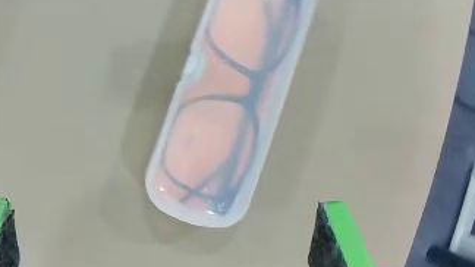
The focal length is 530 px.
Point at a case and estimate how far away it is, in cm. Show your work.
Position in the image: (233, 84)
Edges: (183, 69), (283, 102)
Apparent span = √((283 - 183)² + (102 - 69)²) = 105 px
Actual span ≈ 6.6 cm
Depth = focal length · actual span / apparent span = 530 · 6.6 / 105 = 33.3 cm
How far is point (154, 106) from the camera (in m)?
0.31
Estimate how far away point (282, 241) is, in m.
0.32
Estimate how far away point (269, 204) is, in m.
0.32
